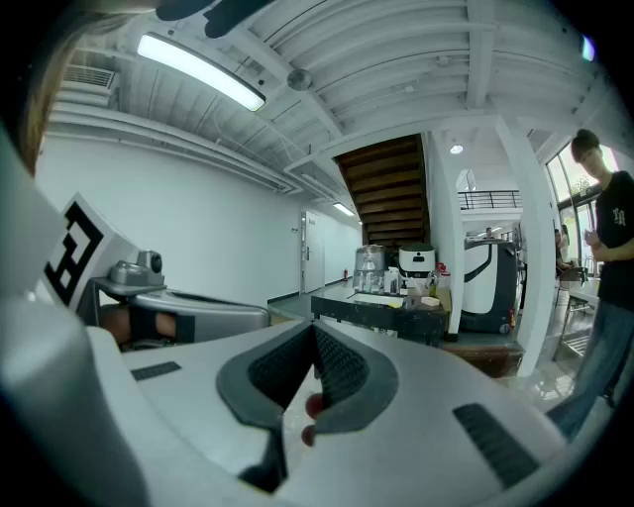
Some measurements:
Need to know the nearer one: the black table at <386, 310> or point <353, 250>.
Measured from the camera, the closer of the black table at <386, 310> and point <353, 250> is the black table at <386, 310>.
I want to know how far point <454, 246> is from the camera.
In camera coordinates, point <454, 246> has a depth of 1.19 m.
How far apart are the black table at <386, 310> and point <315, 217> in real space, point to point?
Measured point to point, the black table at <386, 310> and point <315, 217> are 3.35 m apart.
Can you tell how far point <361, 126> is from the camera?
The depth at point <361, 126> is 1.54 m.
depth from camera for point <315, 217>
Along the camera's viewing axis, point <315, 217> is 3.98 m out.
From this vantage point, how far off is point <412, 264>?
The depth of point <412, 264> is 1.96 m.
